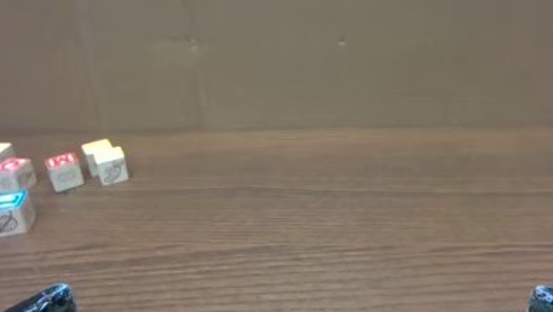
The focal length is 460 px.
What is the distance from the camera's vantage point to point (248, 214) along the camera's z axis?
46.4 centimetres

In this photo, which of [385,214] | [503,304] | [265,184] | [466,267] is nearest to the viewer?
[503,304]

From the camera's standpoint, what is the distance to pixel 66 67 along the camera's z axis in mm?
639

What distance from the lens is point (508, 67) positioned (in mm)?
576

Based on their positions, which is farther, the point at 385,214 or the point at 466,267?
the point at 385,214

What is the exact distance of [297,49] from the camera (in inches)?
23.42

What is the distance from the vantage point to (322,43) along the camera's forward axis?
0.588m

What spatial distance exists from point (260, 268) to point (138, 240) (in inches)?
4.90

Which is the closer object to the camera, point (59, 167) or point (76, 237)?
point (76, 237)

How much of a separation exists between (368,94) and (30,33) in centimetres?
45.7

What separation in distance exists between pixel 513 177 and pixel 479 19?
0.663 feet

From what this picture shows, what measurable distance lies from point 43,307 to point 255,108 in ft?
1.841

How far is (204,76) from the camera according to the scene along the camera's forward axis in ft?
2.049

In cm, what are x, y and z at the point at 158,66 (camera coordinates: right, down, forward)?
(-15.7, -12.1, 62.5)

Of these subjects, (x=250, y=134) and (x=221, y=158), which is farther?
(x=250, y=134)

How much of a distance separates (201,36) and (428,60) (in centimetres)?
29.4

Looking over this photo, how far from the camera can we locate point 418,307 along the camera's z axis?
33.8cm

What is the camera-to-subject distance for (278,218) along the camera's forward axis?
1.485 ft

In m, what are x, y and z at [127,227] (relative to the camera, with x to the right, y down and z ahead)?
(-0.144, 0.069, 0.459)

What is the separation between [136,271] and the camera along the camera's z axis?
399mm

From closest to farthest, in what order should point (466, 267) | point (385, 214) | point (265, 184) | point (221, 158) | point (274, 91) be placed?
point (466, 267)
point (385, 214)
point (265, 184)
point (221, 158)
point (274, 91)

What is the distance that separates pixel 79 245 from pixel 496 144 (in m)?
0.483

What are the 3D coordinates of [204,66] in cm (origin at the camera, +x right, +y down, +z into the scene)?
(-9.5, -12.0, 61.8)
